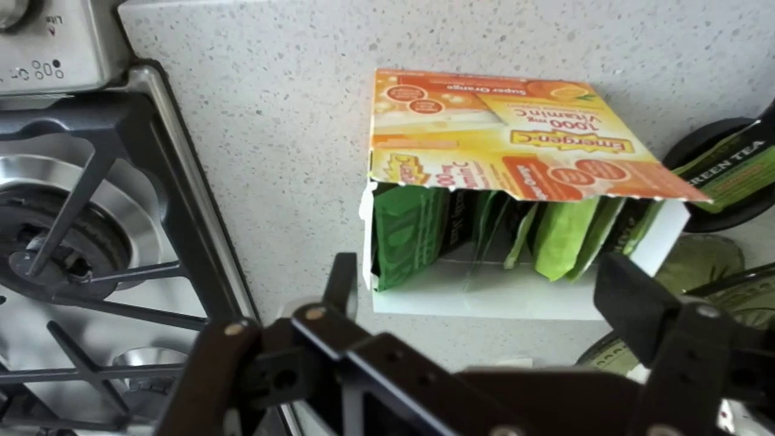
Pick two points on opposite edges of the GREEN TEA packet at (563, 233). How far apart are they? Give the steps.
True span ~ 2.4 cm
Opposite edges: (539, 224), (582, 241)
Span in the image = sqrt((582 - 539)**2 + (241 - 224)**2) = 46 px
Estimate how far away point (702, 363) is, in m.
0.09
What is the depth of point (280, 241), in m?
0.37
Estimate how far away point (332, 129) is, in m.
0.30
